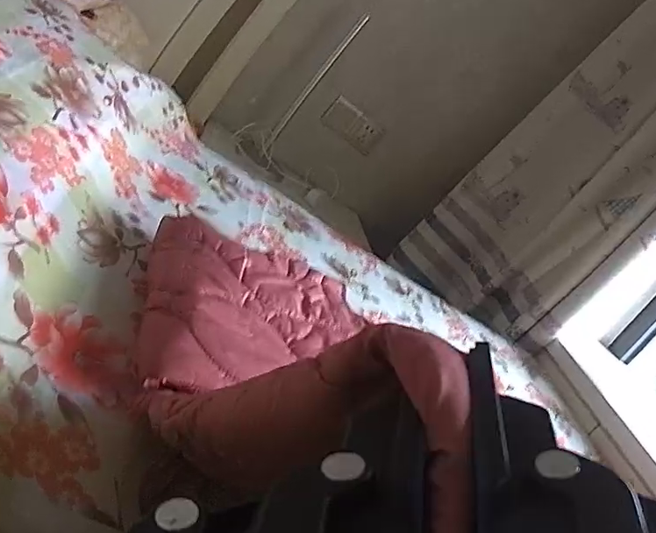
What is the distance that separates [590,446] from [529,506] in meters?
0.865

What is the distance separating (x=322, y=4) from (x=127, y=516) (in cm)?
129.4

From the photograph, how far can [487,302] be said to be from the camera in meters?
1.189

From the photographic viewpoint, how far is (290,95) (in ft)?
4.536

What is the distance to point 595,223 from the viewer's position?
1.051 m

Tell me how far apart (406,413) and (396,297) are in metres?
0.699

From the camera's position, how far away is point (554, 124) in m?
1.242

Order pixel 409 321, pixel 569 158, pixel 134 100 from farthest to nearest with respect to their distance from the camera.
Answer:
pixel 569 158 → pixel 409 321 → pixel 134 100

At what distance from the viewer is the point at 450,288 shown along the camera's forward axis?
1298mm

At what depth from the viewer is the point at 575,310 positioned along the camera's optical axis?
3.202 feet

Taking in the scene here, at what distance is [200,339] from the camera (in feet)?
1.054

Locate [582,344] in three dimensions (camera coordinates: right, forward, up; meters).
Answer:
(0.574, 1.134, -0.186)

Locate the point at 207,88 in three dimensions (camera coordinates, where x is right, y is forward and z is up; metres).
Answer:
(-0.321, 1.310, 0.439)

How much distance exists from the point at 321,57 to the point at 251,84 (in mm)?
196

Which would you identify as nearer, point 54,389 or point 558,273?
point 54,389

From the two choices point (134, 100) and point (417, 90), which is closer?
point (134, 100)

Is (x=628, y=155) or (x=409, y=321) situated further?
(x=628, y=155)

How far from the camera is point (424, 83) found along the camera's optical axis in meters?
1.406

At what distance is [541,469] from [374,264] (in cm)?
77.6

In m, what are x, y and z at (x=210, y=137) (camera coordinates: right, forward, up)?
(-0.294, 1.281, 0.307)

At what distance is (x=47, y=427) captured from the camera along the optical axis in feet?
0.860

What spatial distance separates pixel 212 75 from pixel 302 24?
26.2cm

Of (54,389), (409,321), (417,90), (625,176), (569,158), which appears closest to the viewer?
(54,389)
